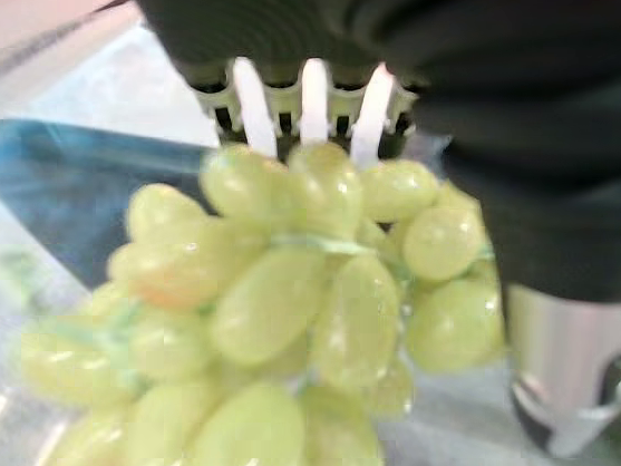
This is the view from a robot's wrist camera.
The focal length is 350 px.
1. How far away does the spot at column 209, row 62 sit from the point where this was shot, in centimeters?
The spot at column 209, row 62 sits about 8.7 cm away.
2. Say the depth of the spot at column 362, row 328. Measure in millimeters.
I'd estimate 85 mm.
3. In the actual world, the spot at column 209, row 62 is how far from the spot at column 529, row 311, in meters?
Looks like 0.088 m.
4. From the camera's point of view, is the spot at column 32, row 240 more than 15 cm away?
yes
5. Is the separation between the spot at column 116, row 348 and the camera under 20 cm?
yes
